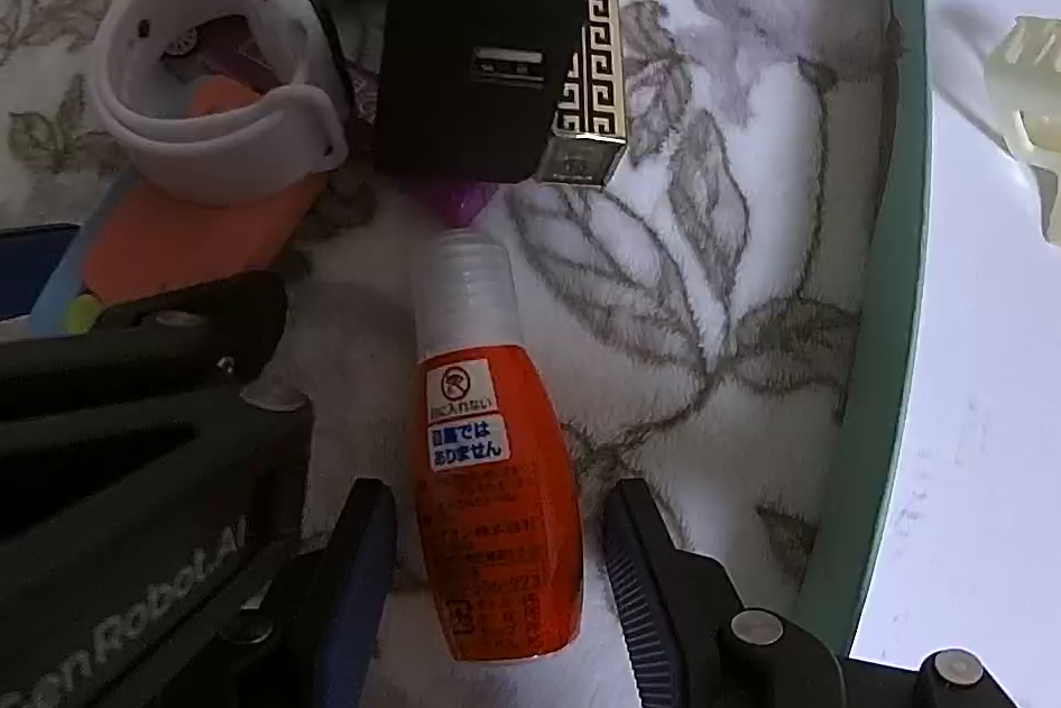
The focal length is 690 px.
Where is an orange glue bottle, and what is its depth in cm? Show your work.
Pixel: (494, 480)
Opposite edges: (410, 457), (563, 432)
Size in pixels = √((563 − 410)² + (457 − 432)²) = 155 px
Actual size ≈ 2.6 cm
Distance from the camera = focal length × actual size / size in pixels = 690 × 2.6 / 155 = 11.6 cm
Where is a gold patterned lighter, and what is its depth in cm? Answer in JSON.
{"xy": [583, 19], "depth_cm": 10.1}
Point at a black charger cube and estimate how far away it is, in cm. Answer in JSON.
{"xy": [481, 52], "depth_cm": 10.4}
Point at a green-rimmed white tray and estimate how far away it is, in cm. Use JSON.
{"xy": [874, 311], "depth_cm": 11.9}
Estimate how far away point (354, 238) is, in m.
0.139
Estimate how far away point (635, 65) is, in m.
0.146
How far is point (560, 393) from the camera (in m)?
0.130
